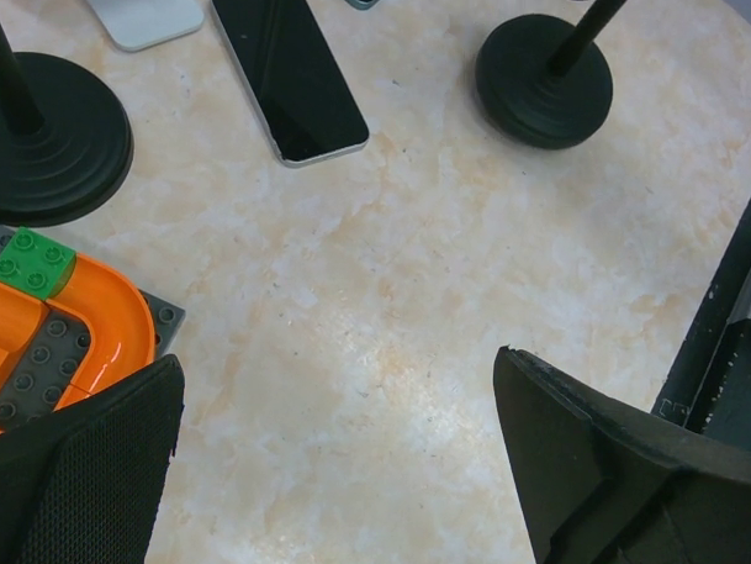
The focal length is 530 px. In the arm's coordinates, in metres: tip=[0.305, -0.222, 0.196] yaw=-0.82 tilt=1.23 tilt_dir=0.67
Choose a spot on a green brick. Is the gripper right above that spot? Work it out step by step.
Green brick: at (33, 264)
Going straight down, the gripper lands at: (276, 429)
Offset right in the picture ≈ -0.134 m
Offset up in the picture ≈ 0.077 m
Picture right, in the arm's axes = (cos(yaw), sin(yaw)) = (cos(-0.82), sin(-0.82)) = (0.682, -0.731)
Picture up, in the arm's axes = (-sin(yaw), cos(yaw)) = (0.731, 0.682)
Move = offset right · picture right + offset up · picture up = -0.134 · (0.682, -0.731) + 0.077 · (0.731, 0.682) = (-0.035, 0.150) m
Goal = tip + move = (0.305, -0.222) + (-0.035, 0.150) = (0.270, -0.072) m
Distance to move = √((-0.035)² + 0.150²) = 0.154 m
Lined up (within 0.02 m)? 0.154 ≥ 0.02, so no
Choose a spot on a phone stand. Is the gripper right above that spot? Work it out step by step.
Phone stand: at (26, 125)
Going straight down, the gripper lands at: (276, 429)
Offset right in the picture ≈ -0.153 m
Offset up in the picture ≈ 0.160 m
Picture right, in the arm's axes = (cos(yaw), sin(yaw)) = (cos(-0.82), sin(-0.82)) = (0.682, -0.731)
Picture up, in the arm's axes = (-sin(yaw), cos(yaw)) = (0.731, 0.682)
Move = offset right · picture right + offset up · picture up = -0.153 · (0.682, -0.731) + 0.160 · (0.731, 0.682) = (0.013, 0.221) m
Goal = tip + move = (0.305, -0.222) + (0.013, 0.221) = (0.318, -0.001) m
Distance to move = √(0.013² + 0.221²) = 0.221 m
Lined up (within 0.02 m)? 0.221 ≥ 0.02, so no
